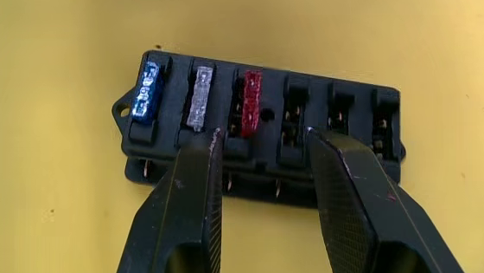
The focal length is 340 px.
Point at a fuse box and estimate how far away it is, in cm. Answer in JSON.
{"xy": [264, 107], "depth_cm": 12.0}
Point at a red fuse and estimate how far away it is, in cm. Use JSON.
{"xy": [253, 77], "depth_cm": 11.7}
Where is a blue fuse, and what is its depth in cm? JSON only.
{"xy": [151, 85], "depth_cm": 11.6}
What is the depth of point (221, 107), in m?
0.119
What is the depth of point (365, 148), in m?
0.077
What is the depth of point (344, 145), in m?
0.080
